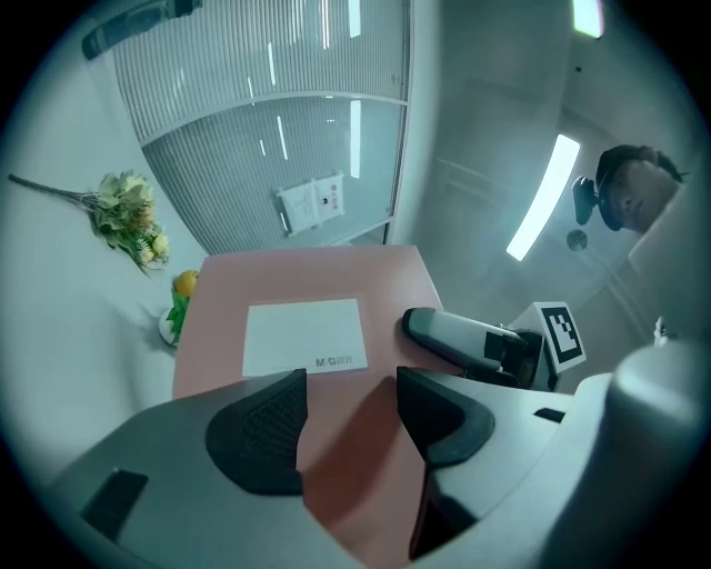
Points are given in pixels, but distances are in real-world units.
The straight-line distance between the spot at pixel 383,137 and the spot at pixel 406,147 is 11 in.
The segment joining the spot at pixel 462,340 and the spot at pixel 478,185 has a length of 84 in.
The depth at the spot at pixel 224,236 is 33 in.
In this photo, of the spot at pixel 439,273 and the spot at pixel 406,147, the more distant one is the spot at pixel 439,273.
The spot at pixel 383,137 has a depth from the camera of 41 in.
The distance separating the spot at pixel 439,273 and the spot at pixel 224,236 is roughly 113 in.
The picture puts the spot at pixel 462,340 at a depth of 4 in.
